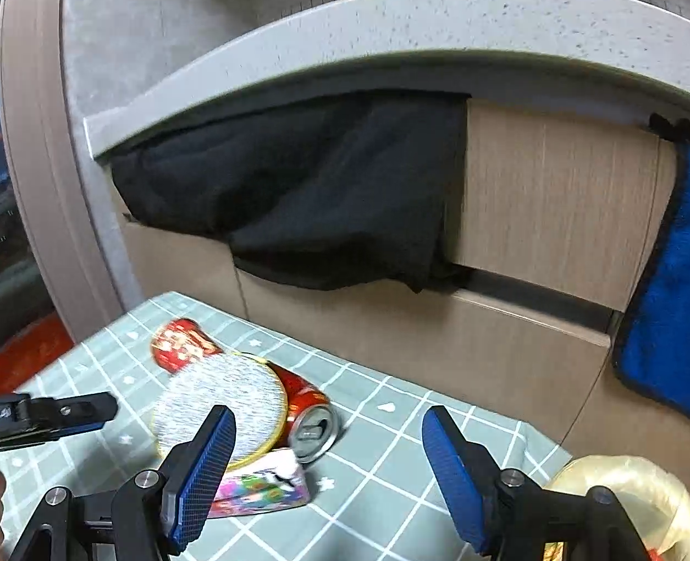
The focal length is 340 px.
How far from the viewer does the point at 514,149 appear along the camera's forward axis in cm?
19.2

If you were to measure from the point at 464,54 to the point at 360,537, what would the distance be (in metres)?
0.327

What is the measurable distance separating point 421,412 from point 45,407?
0.296 meters

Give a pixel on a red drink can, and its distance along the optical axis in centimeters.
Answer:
[308, 416], 23.8 centimeters

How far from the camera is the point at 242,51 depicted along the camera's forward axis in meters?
0.248

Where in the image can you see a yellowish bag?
(660, 499)

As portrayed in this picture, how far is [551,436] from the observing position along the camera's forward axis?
0.821 feet

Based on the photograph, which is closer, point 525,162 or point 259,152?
point 525,162

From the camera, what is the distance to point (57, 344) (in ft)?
4.073

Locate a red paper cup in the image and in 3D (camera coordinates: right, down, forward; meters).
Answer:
[182, 345], at (-0.167, 0.063, 0.315)

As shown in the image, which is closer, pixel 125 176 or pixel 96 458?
pixel 96 458

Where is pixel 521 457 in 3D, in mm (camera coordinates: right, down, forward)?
(155, 146, 233)

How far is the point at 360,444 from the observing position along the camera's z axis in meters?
0.265

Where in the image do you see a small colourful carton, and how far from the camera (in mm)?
(264,488), 190 mm

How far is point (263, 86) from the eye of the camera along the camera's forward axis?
0.272 m

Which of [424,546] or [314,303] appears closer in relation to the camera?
[424,546]

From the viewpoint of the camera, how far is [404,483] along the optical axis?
0.226m

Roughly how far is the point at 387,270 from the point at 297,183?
113 millimetres

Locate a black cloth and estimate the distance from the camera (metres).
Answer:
(319, 196), 0.278 metres

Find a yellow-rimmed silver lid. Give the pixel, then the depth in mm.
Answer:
[229,386], 235 mm

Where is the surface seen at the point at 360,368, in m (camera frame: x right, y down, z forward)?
(0.017, 0.093, 0.354)

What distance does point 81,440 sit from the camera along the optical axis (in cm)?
25.2

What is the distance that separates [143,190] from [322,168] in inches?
15.50
